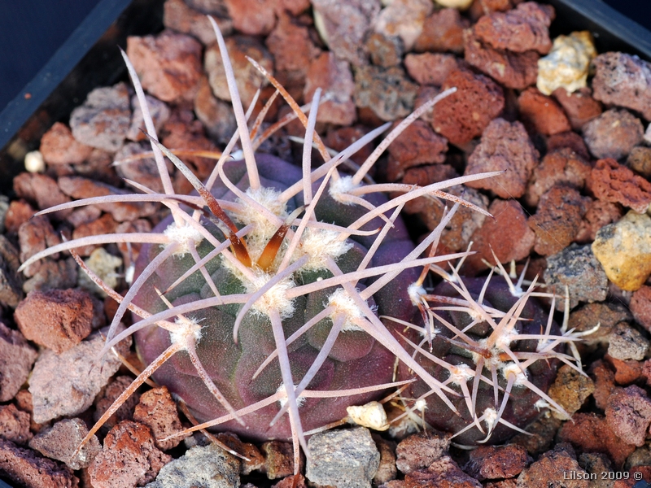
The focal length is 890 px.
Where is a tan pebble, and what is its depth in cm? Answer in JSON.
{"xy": [566, 63], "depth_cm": 15.4}
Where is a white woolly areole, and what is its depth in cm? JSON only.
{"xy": [259, 218], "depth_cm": 13.1}
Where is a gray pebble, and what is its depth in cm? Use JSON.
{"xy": [73, 379], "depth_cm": 14.0}
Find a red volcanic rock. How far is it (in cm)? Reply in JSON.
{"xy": [102, 190], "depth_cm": 15.8}
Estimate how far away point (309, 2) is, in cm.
16.9
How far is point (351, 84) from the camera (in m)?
0.165
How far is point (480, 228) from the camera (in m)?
0.150
